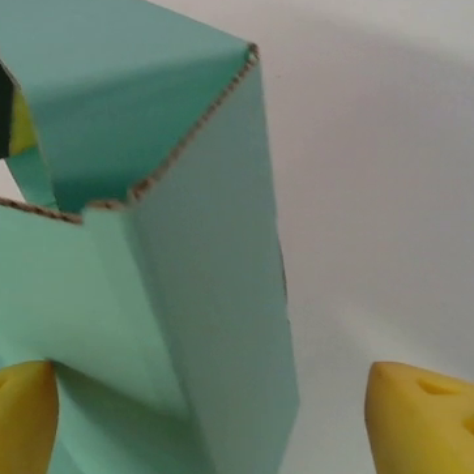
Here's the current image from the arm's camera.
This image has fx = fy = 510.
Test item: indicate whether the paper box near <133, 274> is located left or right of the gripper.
Left.
